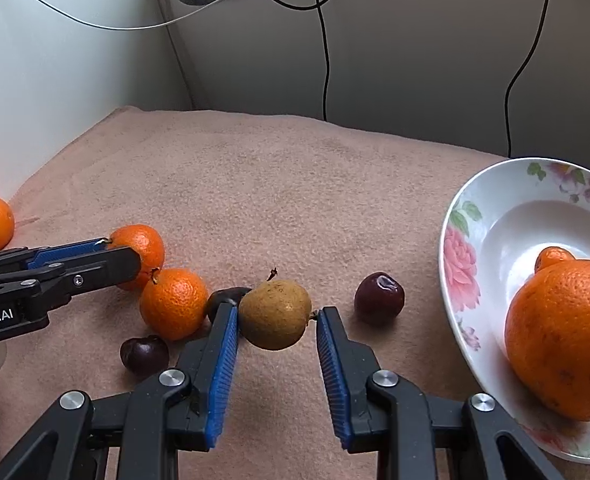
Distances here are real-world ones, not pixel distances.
Input: Say how far pixel x=389, y=48 is from pixel x=339, y=259.
Output: 279 millimetres
Input: What's the distance to pixel x=269, y=30 from the camera position?
Output: 369 millimetres
Input: Given 210 millimetres, is pixel x=16, y=333 nearer the camera than that?
Output: Yes
Input: is the camera less than 100 millimetres away from pixel x=311, y=295
Output: No
Input: So is pixel x=304, y=58 further from the camera than 800 millimetres, would you say?
Output: No
Input: which one is more distant pixel x=209, y=324 or pixel x=389, y=48
Output: Pixel x=389, y=48
Input: Please tell me the depth of pixel x=339, y=259 as seen from the camera.
Output: 185 millimetres
